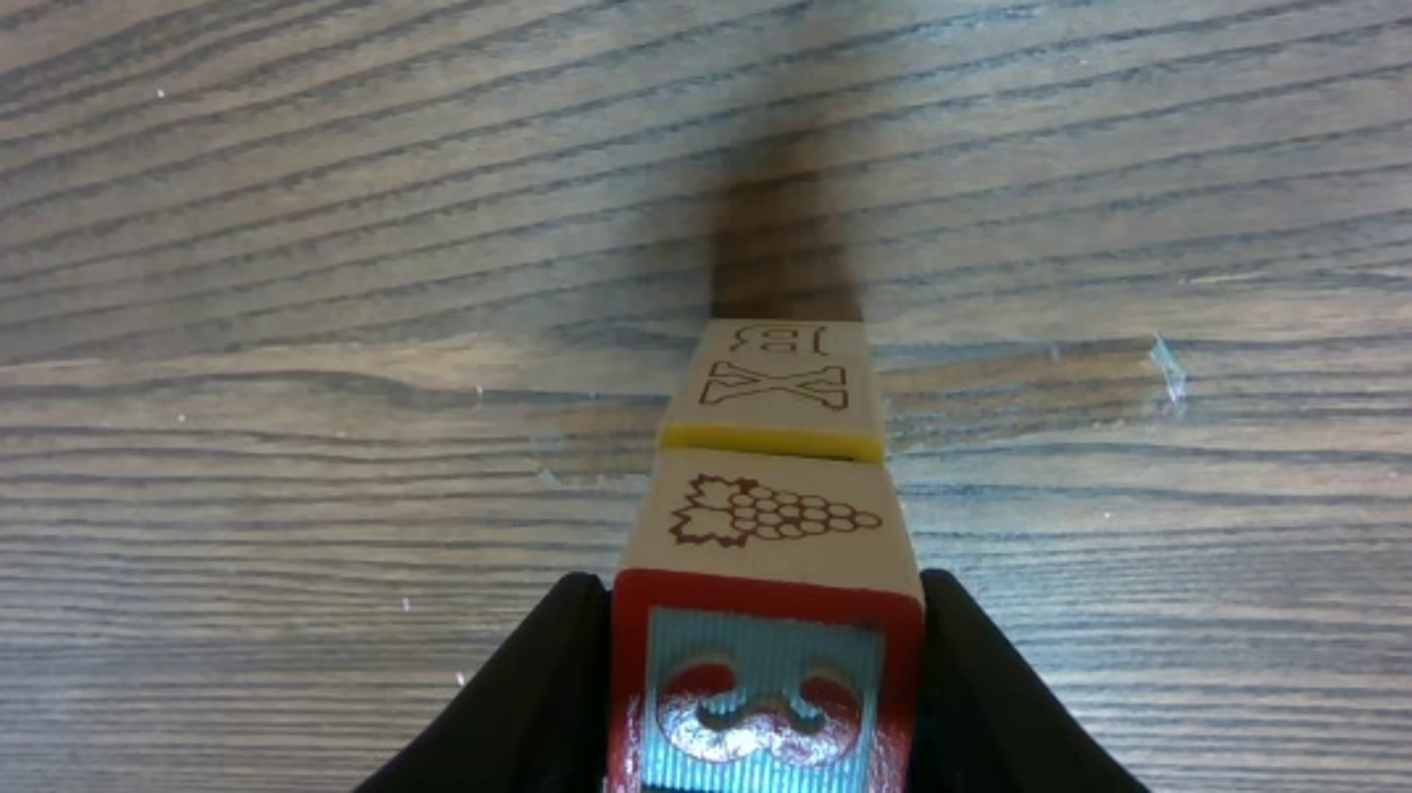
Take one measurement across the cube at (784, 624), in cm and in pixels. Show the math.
Actual size ≈ 2.9 cm
Opposite edges: (613, 619), (921, 629)
Apparent size = √((921 - 613)² + (629 - 619)²) = 308 px
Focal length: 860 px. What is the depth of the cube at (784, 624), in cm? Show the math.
Distance = focal length × actual size / apparent size = 860 × 2.9 / 308 = 8.1 cm
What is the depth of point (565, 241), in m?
0.169
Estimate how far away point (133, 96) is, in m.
0.170
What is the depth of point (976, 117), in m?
0.154
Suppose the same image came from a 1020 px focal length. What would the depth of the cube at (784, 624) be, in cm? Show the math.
Distance = focal length × actual size / apparent size = 1020 × 2.9 / 308 = 9.6 cm
